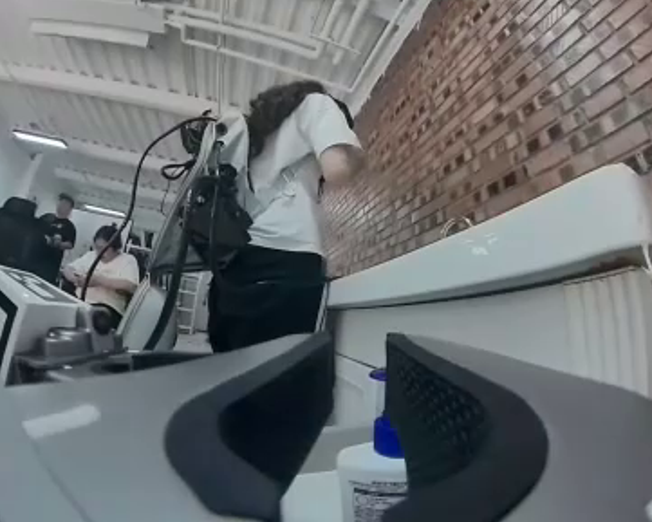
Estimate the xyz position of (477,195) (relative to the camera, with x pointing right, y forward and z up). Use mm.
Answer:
(500, 794, 203)

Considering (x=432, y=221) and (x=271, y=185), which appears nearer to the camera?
(x=271, y=185)

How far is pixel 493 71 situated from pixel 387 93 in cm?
95.0

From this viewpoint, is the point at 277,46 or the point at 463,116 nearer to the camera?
the point at 463,116

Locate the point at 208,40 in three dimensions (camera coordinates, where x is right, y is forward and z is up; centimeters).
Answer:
(-107.7, 179.7, 181.0)

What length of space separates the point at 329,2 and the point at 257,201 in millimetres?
1996

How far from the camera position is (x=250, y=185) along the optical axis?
1.760 feet

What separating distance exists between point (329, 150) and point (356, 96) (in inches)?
72.06

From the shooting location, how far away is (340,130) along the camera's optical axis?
584 millimetres

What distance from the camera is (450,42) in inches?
36.10

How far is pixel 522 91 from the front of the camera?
23.29 inches

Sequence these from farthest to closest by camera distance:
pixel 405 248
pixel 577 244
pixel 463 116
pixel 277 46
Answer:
pixel 277 46
pixel 405 248
pixel 463 116
pixel 577 244

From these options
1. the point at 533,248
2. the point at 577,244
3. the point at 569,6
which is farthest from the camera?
the point at 569,6

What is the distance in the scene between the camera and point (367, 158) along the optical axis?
67.18 inches

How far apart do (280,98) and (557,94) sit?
0.745m

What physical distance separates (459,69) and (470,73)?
83mm

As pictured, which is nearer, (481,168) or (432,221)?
(481,168)

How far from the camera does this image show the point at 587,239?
0.116 meters

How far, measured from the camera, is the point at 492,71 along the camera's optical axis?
70.5cm

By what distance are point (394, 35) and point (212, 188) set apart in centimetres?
186.7

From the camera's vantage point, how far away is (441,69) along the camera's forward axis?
986 millimetres

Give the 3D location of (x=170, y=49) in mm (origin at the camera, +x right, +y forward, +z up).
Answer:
(-1543, 1941, 1882)

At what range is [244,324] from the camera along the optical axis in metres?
0.501
